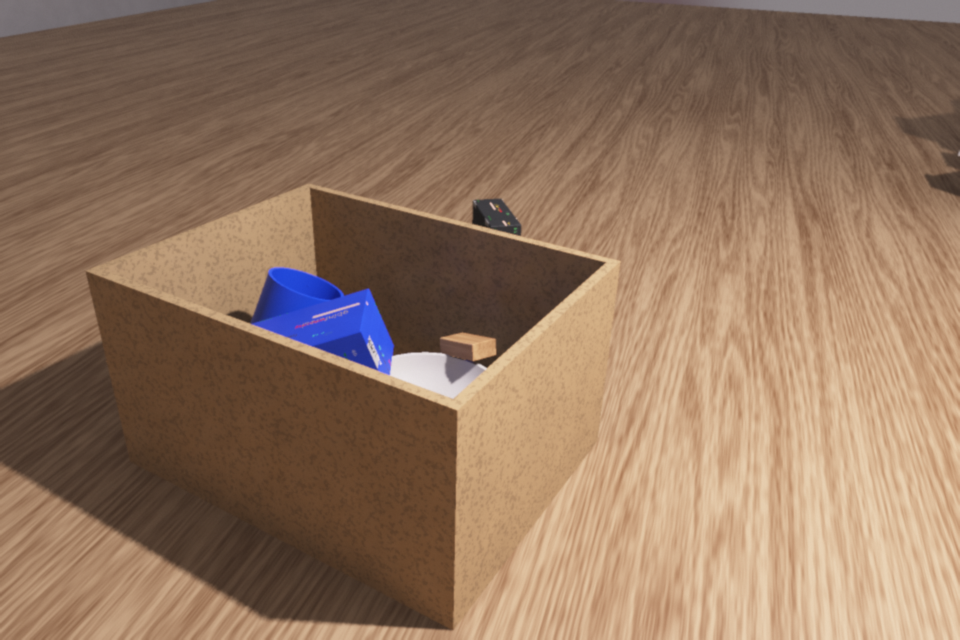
Now find how far the block at (468, 346) is from the spot at (431, 339).
Answer: About 157 millimeters
What's the camera depth reading for the block at (468, 346)?
Answer: About 769 millimeters
Please give distance of the spot at (458, 142) from the spot at (237, 126).
Answer: About 570 millimeters
distance from camera to the spot at (465, 310)?
Answer: About 873 millimeters
Which has more distance from the camera: the spot at (458, 142) or the spot at (807, 409)?
Answer: The spot at (458, 142)
whats closer to the camera the spot at (336, 449) or the spot at (431, 339)
Answer: The spot at (336, 449)
Less than 700 millimeters from the camera: is that where the spot at (394, 252) is? Write 1 for yes and 0 for no.
Answer: 0
What depth would a depth sensor at the camera report for the spot at (237, 126)?
Answer: About 1967 millimeters
